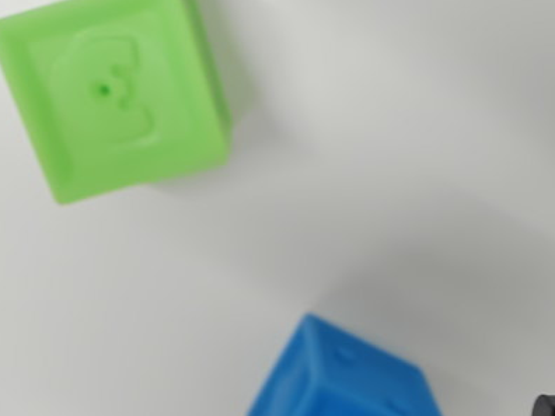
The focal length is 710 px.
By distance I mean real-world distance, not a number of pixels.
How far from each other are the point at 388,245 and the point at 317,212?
0.101 feet

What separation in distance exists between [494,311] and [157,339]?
0.436ft

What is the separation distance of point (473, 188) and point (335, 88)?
0.064 meters

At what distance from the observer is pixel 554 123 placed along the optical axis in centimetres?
26.1

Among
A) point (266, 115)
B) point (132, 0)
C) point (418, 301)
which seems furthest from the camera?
point (418, 301)

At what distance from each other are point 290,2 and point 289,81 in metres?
0.027

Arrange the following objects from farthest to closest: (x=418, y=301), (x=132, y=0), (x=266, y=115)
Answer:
(x=418, y=301), (x=266, y=115), (x=132, y=0)

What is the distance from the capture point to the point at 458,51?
25.4 centimetres

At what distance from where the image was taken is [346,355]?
0.265 meters

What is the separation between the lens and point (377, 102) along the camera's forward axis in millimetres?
258

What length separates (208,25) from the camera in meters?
0.249

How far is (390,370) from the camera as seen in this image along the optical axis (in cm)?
27.1

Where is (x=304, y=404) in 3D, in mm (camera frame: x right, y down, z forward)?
(9, 65, 235)

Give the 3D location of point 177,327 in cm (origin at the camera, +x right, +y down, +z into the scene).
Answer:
(-4.0, 4.7, 27.9)

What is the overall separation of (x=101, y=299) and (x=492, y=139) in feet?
0.524

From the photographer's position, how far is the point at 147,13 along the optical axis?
0.654 feet

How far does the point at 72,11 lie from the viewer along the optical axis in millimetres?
198

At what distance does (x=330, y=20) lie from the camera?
250mm

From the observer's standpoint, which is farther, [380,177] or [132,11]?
[380,177]

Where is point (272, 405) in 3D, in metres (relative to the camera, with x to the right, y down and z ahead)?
(-0.002, 0.074, 0.265)

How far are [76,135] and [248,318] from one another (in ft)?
0.353

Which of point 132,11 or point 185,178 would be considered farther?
point 185,178
